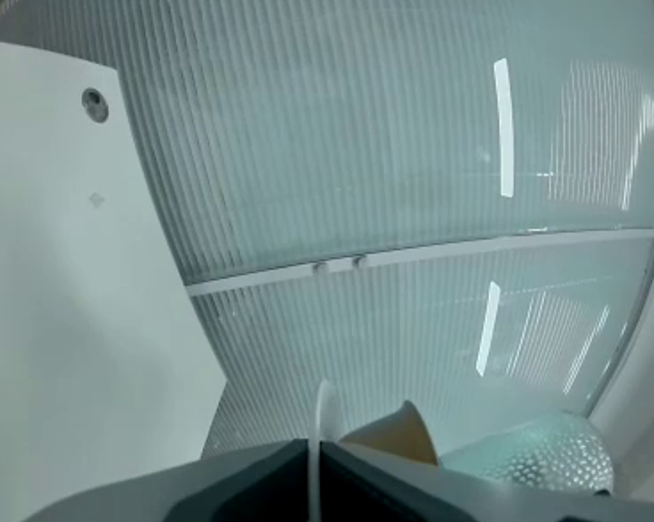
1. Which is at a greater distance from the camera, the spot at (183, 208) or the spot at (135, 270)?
The spot at (183, 208).
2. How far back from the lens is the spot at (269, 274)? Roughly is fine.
Approx. 65 cm.
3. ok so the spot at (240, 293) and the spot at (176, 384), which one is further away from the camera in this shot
The spot at (240, 293).
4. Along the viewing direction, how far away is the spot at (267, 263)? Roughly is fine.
Approx. 65 cm.
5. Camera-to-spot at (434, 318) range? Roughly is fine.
Approx. 72 cm.
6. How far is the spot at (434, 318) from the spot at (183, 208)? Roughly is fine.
Approx. 71 cm.
